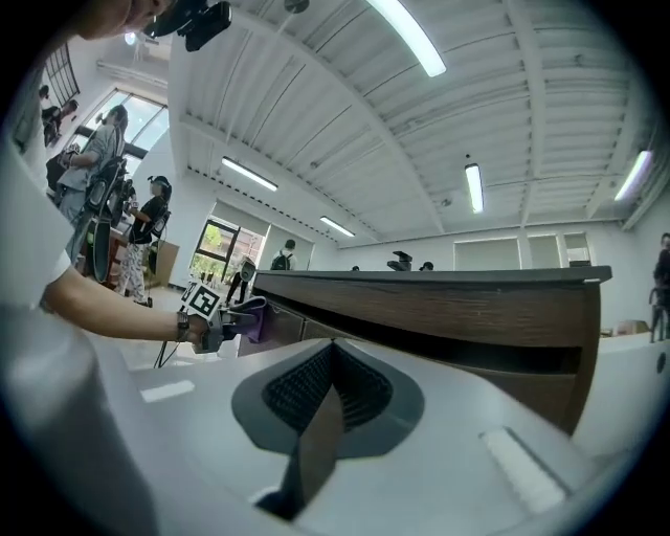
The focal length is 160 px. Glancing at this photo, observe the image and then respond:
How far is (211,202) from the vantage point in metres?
3.503

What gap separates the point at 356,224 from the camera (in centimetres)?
421.2

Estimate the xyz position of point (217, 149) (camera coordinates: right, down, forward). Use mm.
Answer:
(-2369, -2284, 2362)

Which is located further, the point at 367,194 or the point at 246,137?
the point at 367,194

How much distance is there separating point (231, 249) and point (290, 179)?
2.685 metres

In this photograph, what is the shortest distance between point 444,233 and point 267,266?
504.4cm

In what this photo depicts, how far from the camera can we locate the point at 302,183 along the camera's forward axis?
3057 mm

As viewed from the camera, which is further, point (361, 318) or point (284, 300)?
point (284, 300)

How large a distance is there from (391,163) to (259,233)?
4.032 meters

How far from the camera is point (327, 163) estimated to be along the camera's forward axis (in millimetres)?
2564

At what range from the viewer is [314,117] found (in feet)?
5.711

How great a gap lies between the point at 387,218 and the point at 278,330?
4.047m

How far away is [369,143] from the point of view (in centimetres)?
202.1

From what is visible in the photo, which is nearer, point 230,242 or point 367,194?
point 367,194

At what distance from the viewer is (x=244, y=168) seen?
96.37 inches

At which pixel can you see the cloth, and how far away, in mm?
[258,318], 395 mm

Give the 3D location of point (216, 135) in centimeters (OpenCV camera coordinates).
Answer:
(-199.3, -213.4, 186.5)

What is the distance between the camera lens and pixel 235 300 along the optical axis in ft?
10.909
